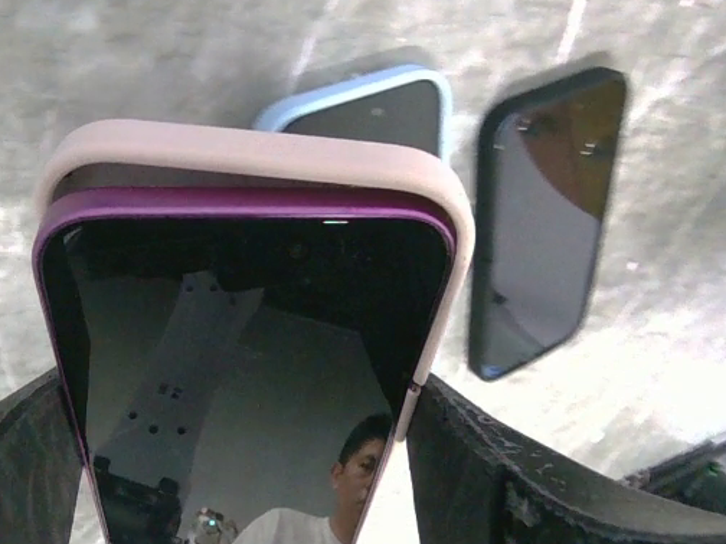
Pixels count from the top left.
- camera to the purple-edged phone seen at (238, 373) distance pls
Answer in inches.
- 4.6 inches.
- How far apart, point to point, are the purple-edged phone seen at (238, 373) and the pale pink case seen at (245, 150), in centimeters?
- 4.4 centimeters.
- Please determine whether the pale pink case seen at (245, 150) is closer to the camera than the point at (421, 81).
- Yes.
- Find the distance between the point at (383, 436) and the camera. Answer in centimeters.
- 13.6 centimeters.
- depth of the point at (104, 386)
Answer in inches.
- 4.4 inches.
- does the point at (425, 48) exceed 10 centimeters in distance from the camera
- Yes.
